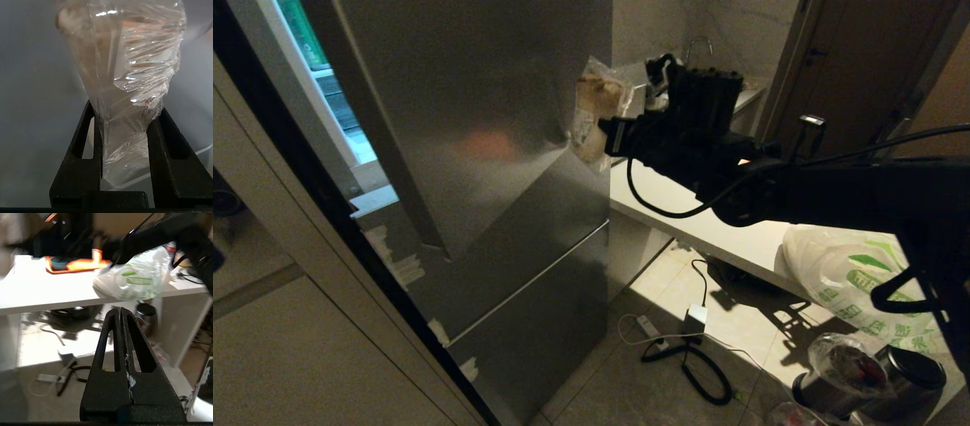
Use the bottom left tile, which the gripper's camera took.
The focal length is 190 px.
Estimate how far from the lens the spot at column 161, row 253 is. Roughly 107.4 cm from the viewpoint.
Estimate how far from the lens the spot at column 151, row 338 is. Roughly 190.7 cm from the viewpoint.
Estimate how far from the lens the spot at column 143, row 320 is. Roughly 174.3 cm from the viewpoint.
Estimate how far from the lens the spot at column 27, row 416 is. Roughly 120.8 cm from the viewpoint.
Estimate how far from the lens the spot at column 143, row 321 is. Roughly 171.7 cm from the viewpoint.
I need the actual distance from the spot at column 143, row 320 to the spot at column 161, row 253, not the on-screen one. About 76.6 cm.
